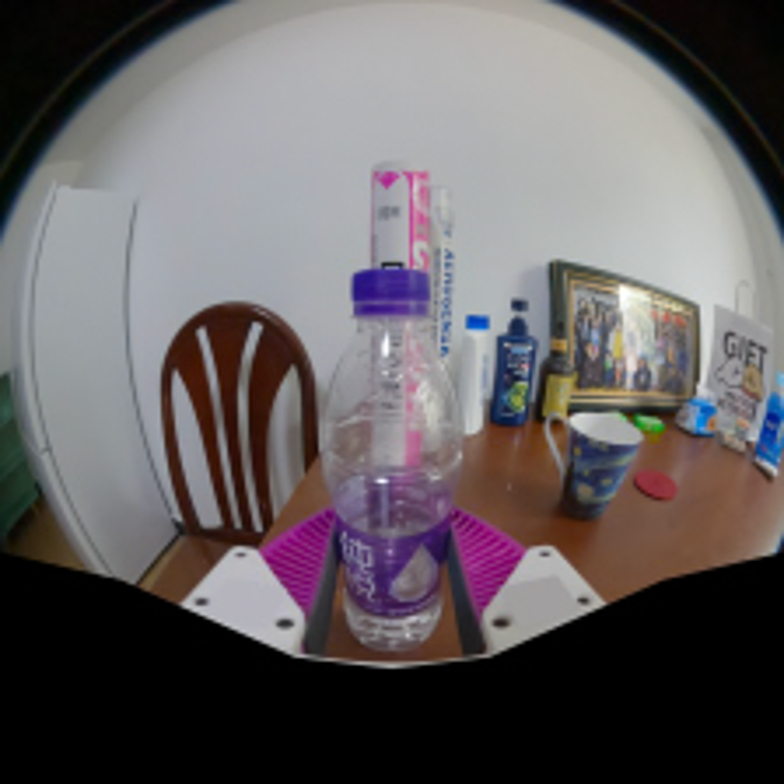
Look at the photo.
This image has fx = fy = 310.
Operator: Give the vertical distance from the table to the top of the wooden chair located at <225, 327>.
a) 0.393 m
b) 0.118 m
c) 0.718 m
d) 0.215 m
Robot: d) 0.215 m
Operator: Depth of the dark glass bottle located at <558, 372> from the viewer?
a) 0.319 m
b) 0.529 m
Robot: b) 0.529 m
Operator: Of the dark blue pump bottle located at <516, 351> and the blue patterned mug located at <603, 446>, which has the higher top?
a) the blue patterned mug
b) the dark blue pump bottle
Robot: b) the dark blue pump bottle
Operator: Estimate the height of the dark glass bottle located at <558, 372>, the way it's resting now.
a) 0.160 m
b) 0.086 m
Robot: a) 0.160 m
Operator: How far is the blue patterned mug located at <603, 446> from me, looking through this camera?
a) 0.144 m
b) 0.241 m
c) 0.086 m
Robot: b) 0.241 m
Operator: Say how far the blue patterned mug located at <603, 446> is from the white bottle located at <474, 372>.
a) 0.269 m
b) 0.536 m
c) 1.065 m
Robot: a) 0.269 m
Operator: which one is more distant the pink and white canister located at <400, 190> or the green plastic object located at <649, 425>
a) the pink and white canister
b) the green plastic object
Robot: b) the green plastic object
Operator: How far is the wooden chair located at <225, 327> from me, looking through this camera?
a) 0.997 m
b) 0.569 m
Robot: b) 0.569 m
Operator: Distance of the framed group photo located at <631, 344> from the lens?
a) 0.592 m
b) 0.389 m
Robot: a) 0.592 m
